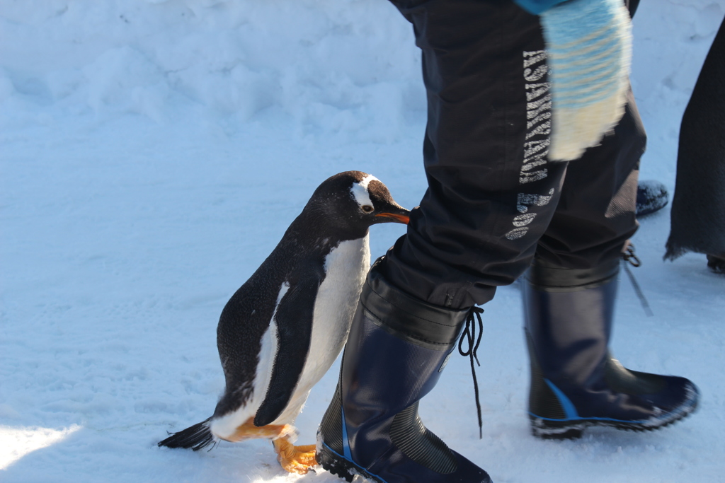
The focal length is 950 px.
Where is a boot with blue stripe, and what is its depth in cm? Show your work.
Pixel: (588, 360)
Edge pixels: (530, 269), (634, 429)
Apparent size = sqrt((634 - 530)^2 + (429 - 269)^2) = 191 px
Physical size: about 33.5 cm
Depth = focal length * physical size / apparent size = 950 * 33.5 / 191 = 166.6 cm
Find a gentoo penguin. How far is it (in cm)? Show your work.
Pixel: (294, 319)
Edge pixels: (233, 440), (365, 175)
Apparent size = sqrt((365 - 233)^2 + (440 - 175)^2) = 296 px
Physical size: about 51.5 cm
Depth = focal length * physical size / apparent size = 950 * 51.5 / 296 = 165.3 cm
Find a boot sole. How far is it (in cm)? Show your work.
Pixel: (580, 424)
Edge pixels: (532, 431), (694, 411)
Apparent size = sqrt((694 - 532)^2 + (431 - 411)^2) = 163 px
Physical size: about 28.9 cm
Depth = focal length * physical size / apparent size = 950 * 28.9 / 163 = 168.4 cm
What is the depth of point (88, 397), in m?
1.804
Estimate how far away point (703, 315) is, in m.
2.120
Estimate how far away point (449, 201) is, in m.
1.430
